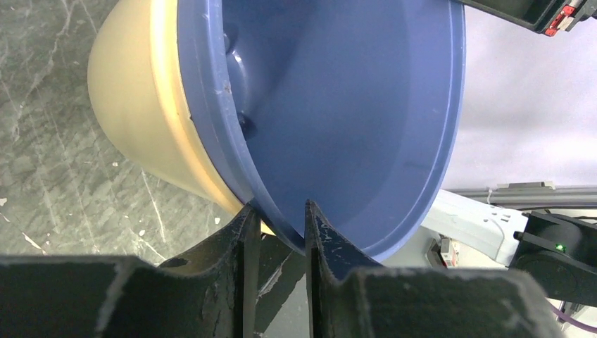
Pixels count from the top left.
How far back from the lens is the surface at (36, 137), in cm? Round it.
34 cm
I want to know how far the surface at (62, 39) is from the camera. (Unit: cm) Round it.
36 cm
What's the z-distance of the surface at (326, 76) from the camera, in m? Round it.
0.27 m
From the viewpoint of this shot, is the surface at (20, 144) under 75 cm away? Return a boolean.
true
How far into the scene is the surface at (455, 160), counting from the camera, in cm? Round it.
72 cm
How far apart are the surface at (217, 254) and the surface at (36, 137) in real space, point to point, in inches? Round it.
15 in
